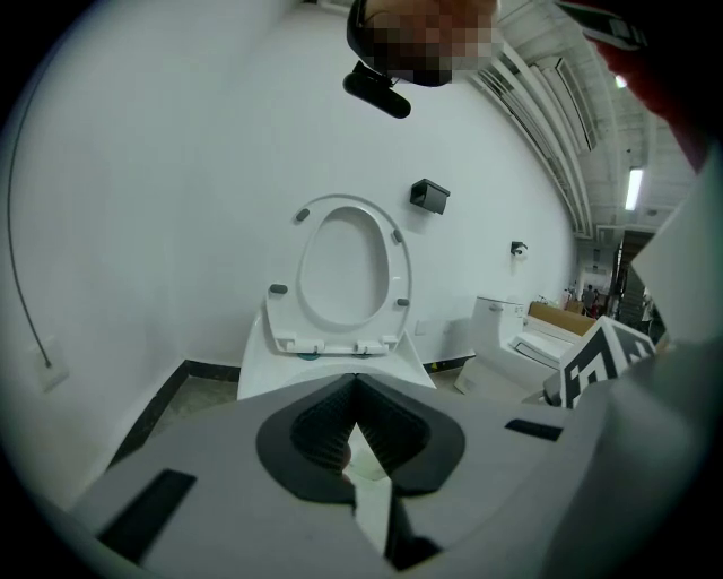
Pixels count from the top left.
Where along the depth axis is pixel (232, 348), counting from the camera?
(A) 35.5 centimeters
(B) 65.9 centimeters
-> (B)
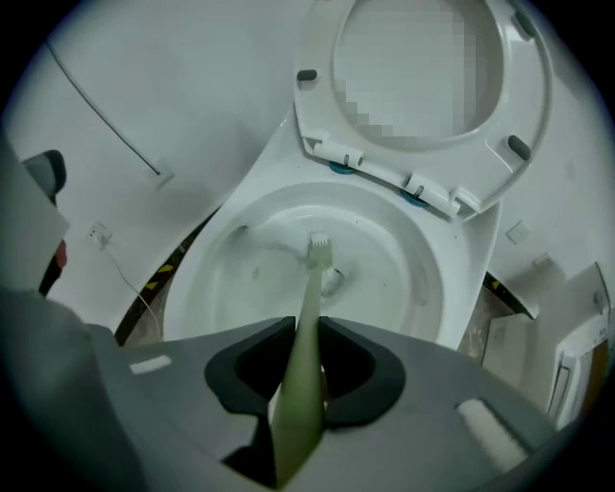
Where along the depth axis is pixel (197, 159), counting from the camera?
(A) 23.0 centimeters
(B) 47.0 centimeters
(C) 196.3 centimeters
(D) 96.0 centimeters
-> (B)
